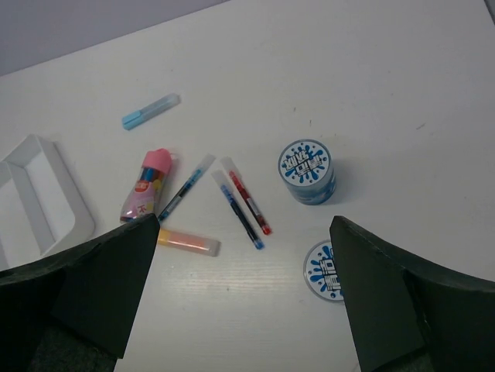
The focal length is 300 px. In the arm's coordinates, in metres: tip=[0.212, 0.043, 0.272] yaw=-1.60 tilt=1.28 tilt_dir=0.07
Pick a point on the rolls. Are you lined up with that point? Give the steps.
Rolls: pixel (307, 171)
Spot straight below the gripper: (311, 269)
Offset right in the image: about 0.004 m
Offset up in the image: about 0.110 m
Image right, in the arm's axes = (cos(yaw), sin(yaw)) = (cos(-1.60), sin(-1.60)) = (-0.029, -1.000)
Image up, in the arm's axes = (-sin(yaw), cos(yaw)) = (1.000, -0.029)
Move = offset right * image right + offset up * image up = 0.004 * (-0.029, -1.000) + 0.110 * (1.000, -0.029) = (0.110, -0.007) m
Target = tip + move = (0.212, 0.043) + (0.110, -0.007) = (0.322, 0.036) m
Distance to move = sqrt(0.110^2 + (-0.007)^2) = 0.110 m
Lined up (within 0.02 m)? 0.110 >= 0.02, so no
